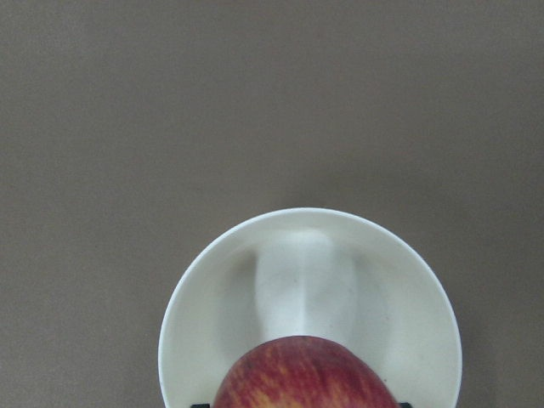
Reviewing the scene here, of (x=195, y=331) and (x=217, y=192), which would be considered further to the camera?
(x=217, y=192)

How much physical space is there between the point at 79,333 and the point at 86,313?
11 millimetres

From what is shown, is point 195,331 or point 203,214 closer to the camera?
point 195,331

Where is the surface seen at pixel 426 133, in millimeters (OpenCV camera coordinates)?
(78, -37, 200)

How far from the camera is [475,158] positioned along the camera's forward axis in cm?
19.9

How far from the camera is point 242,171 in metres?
0.20

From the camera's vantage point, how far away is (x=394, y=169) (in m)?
0.20

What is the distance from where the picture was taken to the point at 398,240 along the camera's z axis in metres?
0.15

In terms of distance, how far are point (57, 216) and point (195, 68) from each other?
0.11 metres

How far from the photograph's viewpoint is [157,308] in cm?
20.4

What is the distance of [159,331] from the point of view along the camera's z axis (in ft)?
0.67

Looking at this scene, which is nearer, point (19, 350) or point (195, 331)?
point (195, 331)

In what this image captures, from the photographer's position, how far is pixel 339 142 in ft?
0.66

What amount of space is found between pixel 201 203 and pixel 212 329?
0.06 m

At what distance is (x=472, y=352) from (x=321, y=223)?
0.10 meters

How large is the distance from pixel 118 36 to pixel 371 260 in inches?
6.80

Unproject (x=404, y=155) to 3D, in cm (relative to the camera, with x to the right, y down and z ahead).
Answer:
(6.7, -2.5, 20.0)

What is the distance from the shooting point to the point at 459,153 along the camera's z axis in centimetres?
19.9

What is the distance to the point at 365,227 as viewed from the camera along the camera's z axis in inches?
6.28

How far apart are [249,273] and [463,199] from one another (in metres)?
0.11

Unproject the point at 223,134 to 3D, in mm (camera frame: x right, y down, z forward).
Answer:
(-25, -37, 204)
